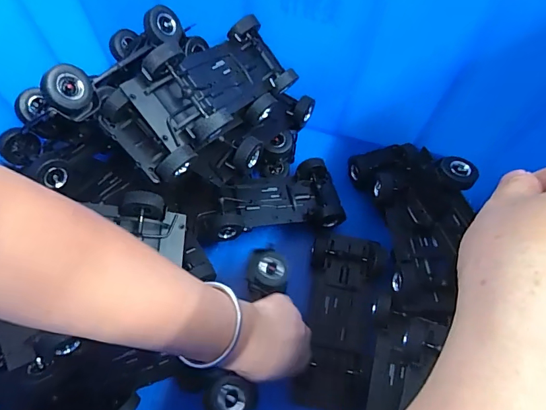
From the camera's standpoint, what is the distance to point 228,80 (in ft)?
1.382

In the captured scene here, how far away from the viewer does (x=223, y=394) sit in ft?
1.202

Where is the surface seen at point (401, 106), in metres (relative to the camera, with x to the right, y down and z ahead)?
(0.160, -0.122, 0.498)

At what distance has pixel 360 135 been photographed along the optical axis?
1.852 feet

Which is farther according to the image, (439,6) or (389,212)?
(389,212)

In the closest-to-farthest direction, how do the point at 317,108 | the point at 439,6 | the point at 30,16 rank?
the point at 439,6
the point at 30,16
the point at 317,108

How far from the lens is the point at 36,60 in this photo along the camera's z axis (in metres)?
0.437

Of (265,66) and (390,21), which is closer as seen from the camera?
(390,21)

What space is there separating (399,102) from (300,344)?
0.317 m

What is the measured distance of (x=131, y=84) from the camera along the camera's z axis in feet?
1.156

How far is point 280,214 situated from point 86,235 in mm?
289

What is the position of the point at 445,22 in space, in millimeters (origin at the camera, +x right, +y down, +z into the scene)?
(167, -175, 387)

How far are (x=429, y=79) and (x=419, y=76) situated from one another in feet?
0.037

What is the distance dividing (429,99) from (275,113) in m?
0.182

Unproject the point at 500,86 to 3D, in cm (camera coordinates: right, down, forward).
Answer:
(23.8, -12.4, 41.9)

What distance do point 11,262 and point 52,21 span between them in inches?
14.30

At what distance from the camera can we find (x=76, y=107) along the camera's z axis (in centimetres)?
33.7

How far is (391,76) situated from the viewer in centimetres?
46.8

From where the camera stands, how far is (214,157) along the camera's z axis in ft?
1.373

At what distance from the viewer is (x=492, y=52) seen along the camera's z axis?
1.285ft

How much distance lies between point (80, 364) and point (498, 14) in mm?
504

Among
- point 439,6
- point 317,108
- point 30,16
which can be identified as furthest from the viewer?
point 317,108

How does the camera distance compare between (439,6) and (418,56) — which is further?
(418,56)
